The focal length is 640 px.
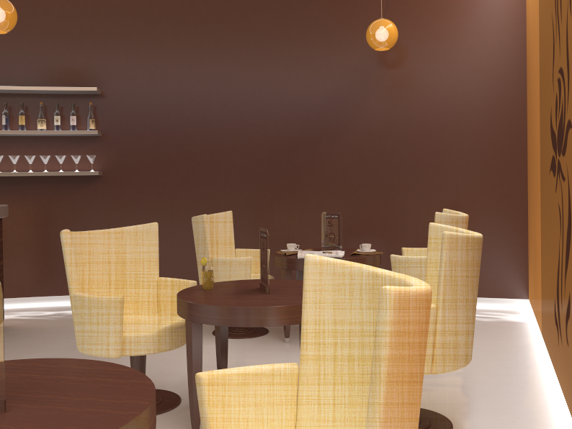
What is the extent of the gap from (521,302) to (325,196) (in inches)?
86.9

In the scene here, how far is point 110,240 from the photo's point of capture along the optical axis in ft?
12.8

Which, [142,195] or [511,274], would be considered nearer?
[511,274]

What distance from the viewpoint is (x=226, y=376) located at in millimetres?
1952

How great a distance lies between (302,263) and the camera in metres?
4.86

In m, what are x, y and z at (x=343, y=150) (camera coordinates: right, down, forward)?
(0.60, -0.66, 6.62)

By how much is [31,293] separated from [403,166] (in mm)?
4098

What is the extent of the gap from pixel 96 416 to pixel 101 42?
5867 millimetres

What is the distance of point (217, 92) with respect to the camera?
6.79 m

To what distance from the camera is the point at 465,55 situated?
6.27 meters

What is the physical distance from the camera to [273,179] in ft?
22.2

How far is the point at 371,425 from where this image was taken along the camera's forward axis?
4.60 feet

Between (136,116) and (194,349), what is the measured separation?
166 inches

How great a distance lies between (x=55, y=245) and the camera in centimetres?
677

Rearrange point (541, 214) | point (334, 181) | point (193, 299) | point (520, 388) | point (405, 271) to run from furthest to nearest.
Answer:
point (334, 181), point (405, 271), point (541, 214), point (520, 388), point (193, 299)

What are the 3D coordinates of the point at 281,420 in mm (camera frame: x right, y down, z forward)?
(-14, 635, 1989)

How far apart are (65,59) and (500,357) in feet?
16.9

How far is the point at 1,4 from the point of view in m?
4.95

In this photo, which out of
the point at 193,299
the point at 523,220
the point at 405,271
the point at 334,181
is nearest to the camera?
the point at 193,299

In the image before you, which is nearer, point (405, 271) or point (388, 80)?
point (405, 271)

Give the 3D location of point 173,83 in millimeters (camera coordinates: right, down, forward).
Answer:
(-1208, -1409, 6802)

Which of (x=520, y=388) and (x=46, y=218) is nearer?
(x=520, y=388)

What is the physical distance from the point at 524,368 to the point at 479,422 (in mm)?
1125
